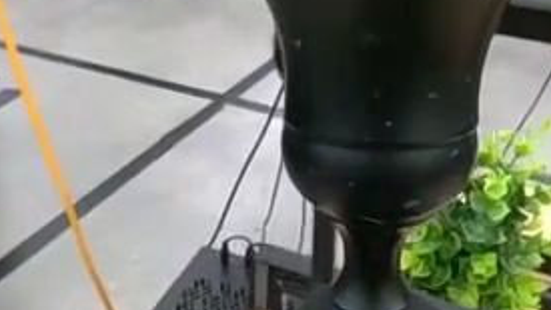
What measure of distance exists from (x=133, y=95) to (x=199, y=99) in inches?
10.35

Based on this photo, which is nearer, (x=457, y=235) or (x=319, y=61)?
(x=319, y=61)

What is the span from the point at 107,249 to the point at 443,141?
5.839ft

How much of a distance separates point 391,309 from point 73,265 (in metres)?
1.75

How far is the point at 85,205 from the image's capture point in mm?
1953

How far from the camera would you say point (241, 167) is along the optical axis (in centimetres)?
213.0

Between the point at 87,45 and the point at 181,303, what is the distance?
8.216ft

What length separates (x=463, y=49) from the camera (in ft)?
0.25

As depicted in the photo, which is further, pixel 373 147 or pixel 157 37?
pixel 157 37

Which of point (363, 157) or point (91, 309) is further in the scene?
point (91, 309)

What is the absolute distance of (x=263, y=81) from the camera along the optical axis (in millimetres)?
2709

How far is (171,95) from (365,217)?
2.56 meters

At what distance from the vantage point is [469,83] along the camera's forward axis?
0.08 meters

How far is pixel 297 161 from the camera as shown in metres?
0.09

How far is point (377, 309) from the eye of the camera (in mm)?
88

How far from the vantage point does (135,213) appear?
1924 mm

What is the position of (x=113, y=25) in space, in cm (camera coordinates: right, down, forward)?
(-80.4, -64.2, 327.4)

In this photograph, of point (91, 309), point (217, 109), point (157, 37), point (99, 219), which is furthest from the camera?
point (157, 37)

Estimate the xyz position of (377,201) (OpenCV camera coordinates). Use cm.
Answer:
(1.3, 0.6, 8.3)

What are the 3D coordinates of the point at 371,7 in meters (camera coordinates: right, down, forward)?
(0.011, -0.016, 0.072)

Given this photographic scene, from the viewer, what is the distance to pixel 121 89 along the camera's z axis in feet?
8.68

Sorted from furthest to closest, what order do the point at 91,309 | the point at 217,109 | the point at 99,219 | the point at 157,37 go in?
1. the point at 157,37
2. the point at 217,109
3. the point at 99,219
4. the point at 91,309
